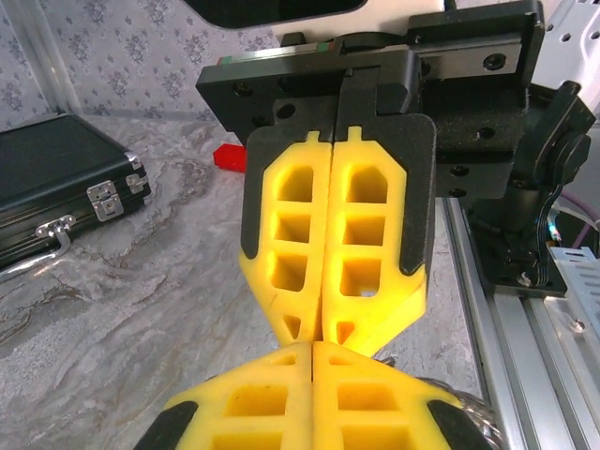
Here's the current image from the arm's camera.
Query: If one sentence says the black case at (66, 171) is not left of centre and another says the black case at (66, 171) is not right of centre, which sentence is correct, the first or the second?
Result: The second.
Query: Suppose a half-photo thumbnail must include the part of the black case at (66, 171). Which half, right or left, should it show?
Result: Left.
